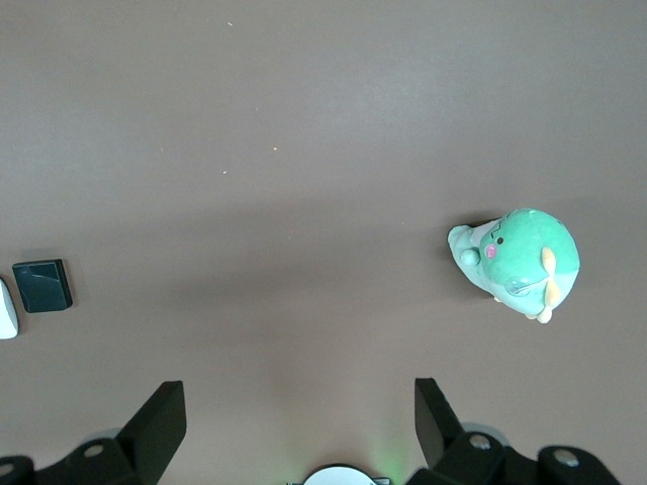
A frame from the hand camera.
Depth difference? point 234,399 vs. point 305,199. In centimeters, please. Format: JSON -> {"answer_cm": 9.2}
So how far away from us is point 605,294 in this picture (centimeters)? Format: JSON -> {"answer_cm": 60.2}
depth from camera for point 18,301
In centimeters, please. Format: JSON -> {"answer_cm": 64.4}
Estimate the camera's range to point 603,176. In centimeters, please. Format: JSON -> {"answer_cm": 55.8}
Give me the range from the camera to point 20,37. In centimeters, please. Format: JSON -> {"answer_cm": 54.3}
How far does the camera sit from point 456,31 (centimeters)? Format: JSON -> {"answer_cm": 52.0}
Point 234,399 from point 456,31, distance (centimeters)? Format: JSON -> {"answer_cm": 66.7}
